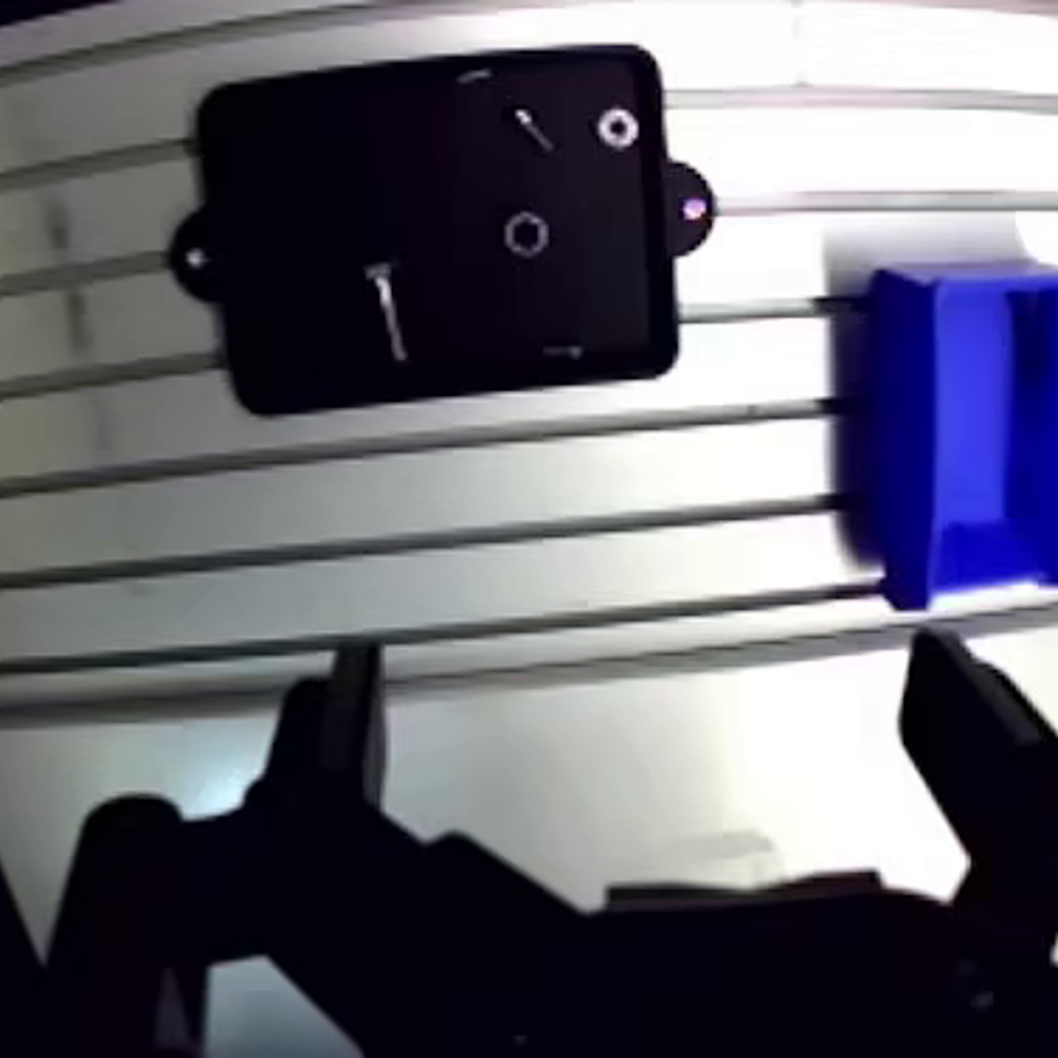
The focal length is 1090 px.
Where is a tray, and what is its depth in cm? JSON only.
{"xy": [288, 381], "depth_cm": 48.5}
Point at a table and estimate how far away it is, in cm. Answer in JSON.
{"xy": [395, 536], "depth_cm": 52.5}
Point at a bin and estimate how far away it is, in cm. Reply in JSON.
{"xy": [986, 423], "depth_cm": 50.0}
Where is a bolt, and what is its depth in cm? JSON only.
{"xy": [386, 305], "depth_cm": 46.5}
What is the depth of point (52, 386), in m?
0.494
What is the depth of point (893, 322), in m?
0.453
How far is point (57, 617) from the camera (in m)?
0.534
